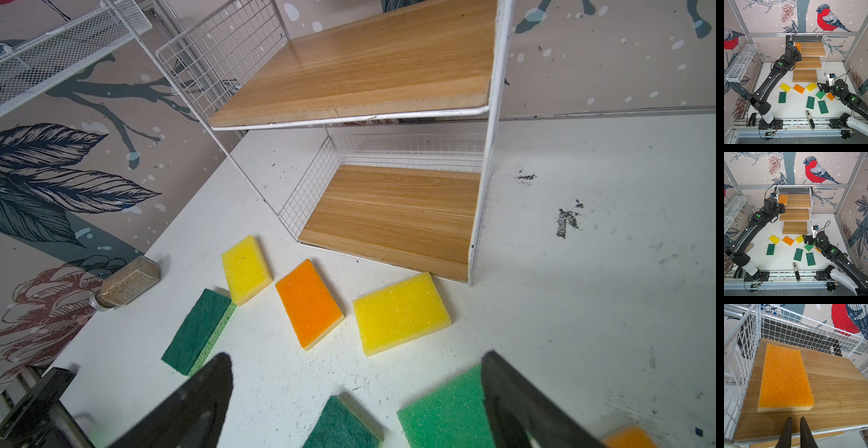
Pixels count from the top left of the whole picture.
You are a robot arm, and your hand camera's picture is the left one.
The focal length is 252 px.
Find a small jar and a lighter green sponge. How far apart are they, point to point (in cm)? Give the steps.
Small jar: at (128, 281), depth ≈ 49.9 cm
Lighter green sponge: at (445, 410), depth ≈ 25.8 cm
Difference in the image plane ≈ 55.1 cm
Depth difference = 49.9 - 25.8 = 24.1 cm
Total distance = √(difference in the image plane² + depth difference²) = √(55.1² + 24.1²) = 60.1 cm
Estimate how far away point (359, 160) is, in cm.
55.9
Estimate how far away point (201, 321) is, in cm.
41.8
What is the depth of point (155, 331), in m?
0.46
